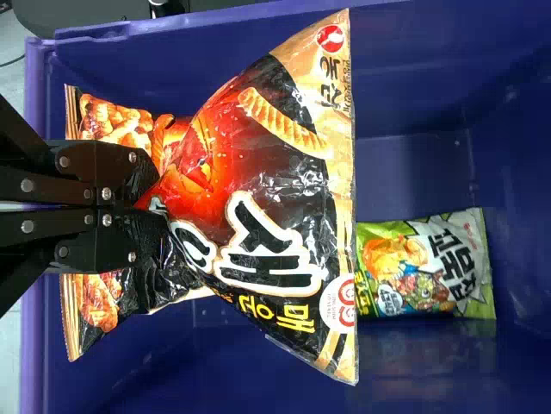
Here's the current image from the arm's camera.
Question: Can you estimate how far the surface at (463, 173) is from the surface at (438, 209)?
Answer: ~4 cm

Question: Give me the range from the camera to the surface at (393, 146).
Answer: Looks like 30 cm.

Question: What's the range from the camera to the surface at (438, 209)?
Answer: It's roughly 29 cm from the lens.

Question: How far does the camera sit from the surface at (463, 173)?
Answer: Approximately 29 cm.

